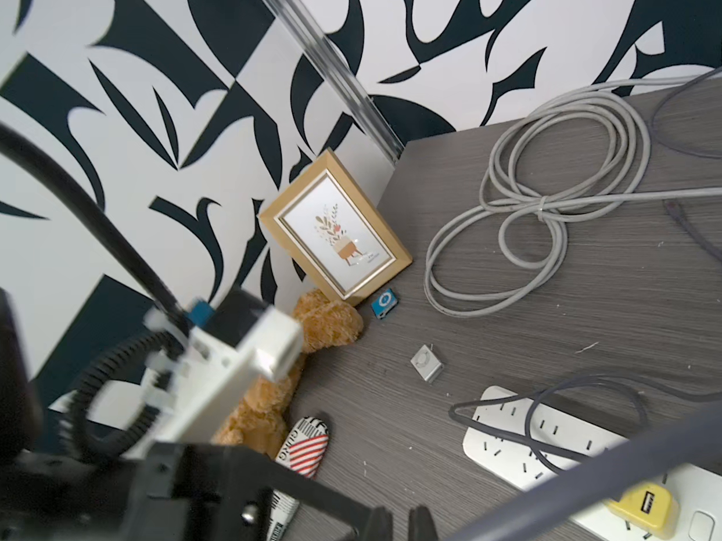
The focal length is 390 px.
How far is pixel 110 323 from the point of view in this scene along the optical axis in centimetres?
55.3

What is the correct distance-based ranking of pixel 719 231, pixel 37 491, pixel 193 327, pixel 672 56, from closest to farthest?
pixel 37 491 → pixel 193 327 → pixel 719 231 → pixel 672 56

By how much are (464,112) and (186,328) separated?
612 mm

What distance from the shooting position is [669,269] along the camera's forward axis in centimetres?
34.8

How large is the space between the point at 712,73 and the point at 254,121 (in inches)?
24.50

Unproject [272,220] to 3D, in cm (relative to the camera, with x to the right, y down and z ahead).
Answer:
(-12.5, -6.5, 59.8)

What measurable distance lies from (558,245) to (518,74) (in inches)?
11.26

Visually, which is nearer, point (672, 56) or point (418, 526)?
point (418, 526)

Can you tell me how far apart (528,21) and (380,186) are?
1.332 feet

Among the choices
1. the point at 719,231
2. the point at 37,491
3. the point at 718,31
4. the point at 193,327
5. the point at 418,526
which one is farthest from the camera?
the point at 718,31

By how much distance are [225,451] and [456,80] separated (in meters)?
0.628

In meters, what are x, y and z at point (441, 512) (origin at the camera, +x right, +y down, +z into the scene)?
(0.084, 0.234, 0.379)

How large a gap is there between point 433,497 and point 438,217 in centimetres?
37.6

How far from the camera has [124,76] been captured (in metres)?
0.557

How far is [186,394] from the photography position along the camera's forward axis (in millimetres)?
193

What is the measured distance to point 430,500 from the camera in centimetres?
39.3

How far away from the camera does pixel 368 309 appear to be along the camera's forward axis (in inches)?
24.22

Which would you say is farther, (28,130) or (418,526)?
(28,130)

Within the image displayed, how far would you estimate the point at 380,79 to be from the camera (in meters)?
0.722

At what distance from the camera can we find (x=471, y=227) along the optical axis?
1.817 ft

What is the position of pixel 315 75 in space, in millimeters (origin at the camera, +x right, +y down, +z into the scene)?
(-75, -319, 734)

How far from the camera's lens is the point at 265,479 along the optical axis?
16.7 cm
